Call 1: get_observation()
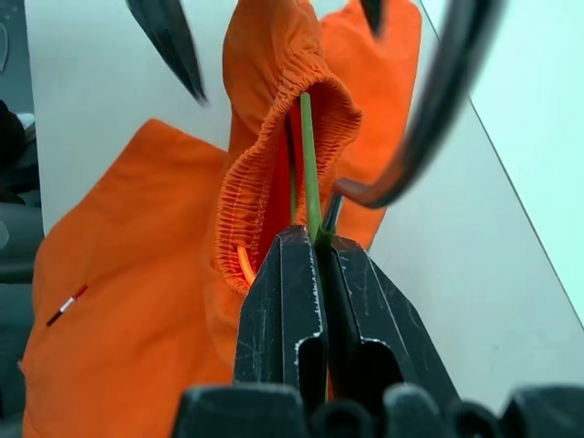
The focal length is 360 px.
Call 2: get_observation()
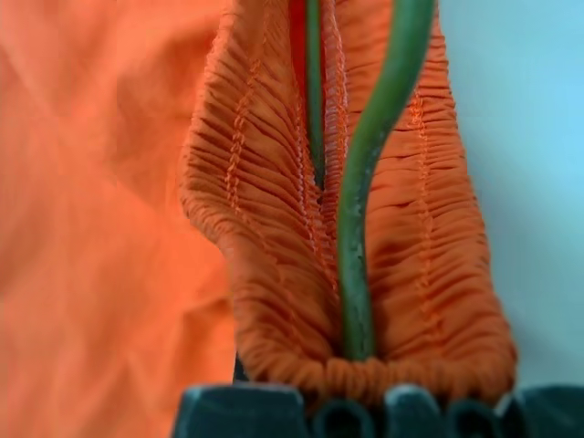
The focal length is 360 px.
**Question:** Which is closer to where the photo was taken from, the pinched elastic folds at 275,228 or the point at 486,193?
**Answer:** the pinched elastic folds at 275,228

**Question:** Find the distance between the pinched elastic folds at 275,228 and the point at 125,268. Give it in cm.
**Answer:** 10 centimeters

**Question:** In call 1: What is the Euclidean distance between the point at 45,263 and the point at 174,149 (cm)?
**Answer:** 12 centimeters

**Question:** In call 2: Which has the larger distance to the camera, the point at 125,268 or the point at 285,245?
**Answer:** the point at 125,268

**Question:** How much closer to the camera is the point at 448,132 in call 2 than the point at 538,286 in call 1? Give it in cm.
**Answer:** 19 centimeters

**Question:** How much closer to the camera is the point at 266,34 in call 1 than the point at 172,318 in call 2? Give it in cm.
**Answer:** 3 centimeters

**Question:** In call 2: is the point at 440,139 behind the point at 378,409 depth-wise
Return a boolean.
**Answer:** true

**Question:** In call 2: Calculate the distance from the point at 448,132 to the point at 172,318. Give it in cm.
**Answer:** 14 centimeters

